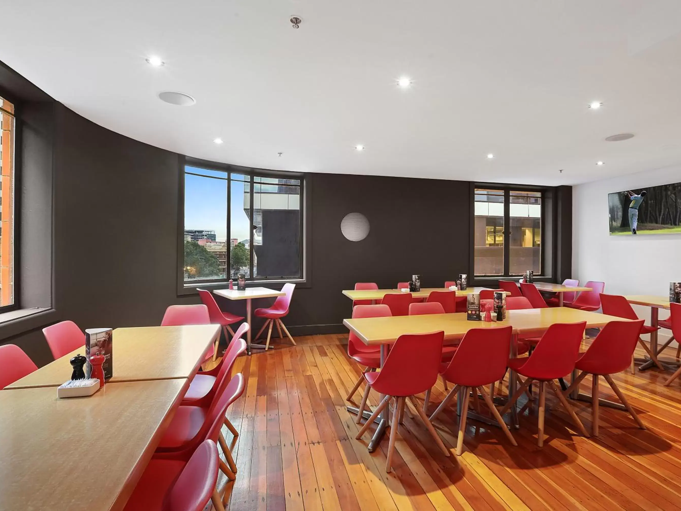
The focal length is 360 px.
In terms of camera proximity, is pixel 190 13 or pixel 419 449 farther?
pixel 419 449

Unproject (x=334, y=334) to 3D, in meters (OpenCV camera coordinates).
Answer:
(-0.09, 1.43, 6.46)

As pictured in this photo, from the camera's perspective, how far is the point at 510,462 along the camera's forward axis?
8.22 ft

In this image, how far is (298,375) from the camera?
4.34 metres

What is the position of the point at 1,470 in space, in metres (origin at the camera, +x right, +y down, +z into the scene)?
(-1.01, 0.64, 1.11)

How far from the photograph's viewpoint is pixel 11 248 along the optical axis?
10.8 ft

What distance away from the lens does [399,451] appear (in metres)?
2.68

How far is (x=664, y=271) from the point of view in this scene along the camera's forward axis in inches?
221

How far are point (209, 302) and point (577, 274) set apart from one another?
7190 millimetres

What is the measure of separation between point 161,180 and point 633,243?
25.6ft

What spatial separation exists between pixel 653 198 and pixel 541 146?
2821mm

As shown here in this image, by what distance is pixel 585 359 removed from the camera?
9.59ft

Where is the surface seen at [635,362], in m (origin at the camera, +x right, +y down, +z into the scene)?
(4.00, 1.46, 4.64)

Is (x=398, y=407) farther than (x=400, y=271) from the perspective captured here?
No

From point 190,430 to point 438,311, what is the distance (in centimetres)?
268

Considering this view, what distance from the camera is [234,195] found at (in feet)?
20.5

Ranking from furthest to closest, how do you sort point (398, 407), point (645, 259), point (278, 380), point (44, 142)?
point (645, 259)
point (278, 380)
point (44, 142)
point (398, 407)

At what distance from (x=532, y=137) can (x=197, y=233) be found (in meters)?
5.05

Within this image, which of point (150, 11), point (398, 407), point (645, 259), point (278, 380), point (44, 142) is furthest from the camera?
point (645, 259)

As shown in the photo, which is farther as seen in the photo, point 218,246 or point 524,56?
point 218,246

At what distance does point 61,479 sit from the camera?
1063mm

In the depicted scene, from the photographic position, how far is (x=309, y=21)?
215 cm

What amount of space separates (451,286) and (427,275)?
1173 mm
